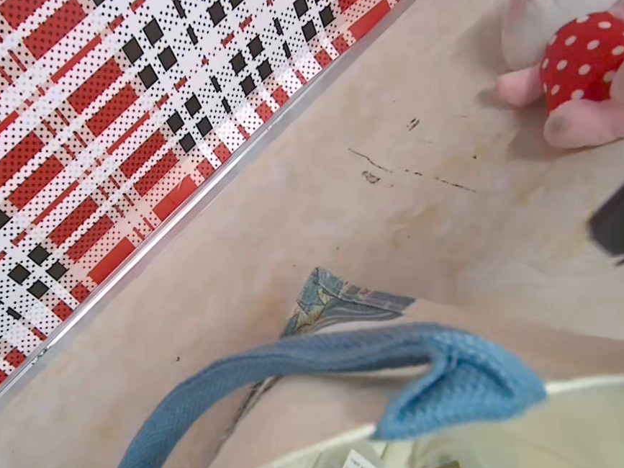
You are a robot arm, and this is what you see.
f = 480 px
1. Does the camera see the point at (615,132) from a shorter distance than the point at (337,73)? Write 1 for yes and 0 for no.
1
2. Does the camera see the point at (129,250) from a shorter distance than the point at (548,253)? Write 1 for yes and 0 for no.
0
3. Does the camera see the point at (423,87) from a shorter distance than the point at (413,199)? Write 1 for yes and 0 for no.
0
